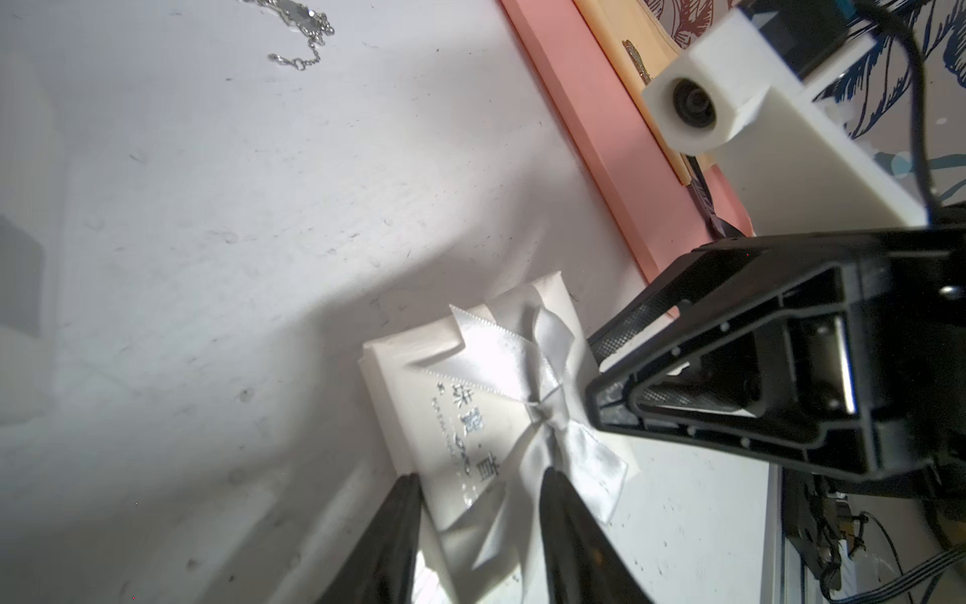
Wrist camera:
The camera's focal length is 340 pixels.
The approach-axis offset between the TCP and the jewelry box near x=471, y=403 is 1.4 centimetres.
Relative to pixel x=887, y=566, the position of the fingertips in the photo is higher.
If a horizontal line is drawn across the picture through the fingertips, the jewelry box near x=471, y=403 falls above it.
